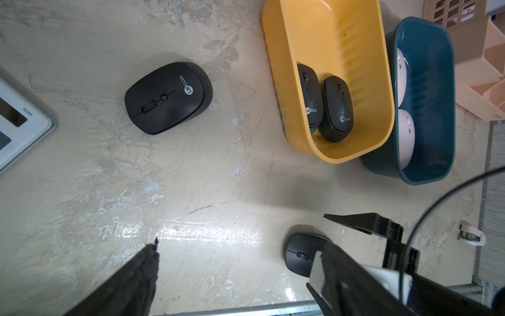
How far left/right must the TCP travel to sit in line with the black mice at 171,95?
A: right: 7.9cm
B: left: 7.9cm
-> B
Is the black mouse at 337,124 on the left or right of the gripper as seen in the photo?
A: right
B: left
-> A
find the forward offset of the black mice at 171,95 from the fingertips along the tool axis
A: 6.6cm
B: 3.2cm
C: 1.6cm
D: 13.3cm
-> D
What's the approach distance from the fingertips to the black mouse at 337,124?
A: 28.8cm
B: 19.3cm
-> B
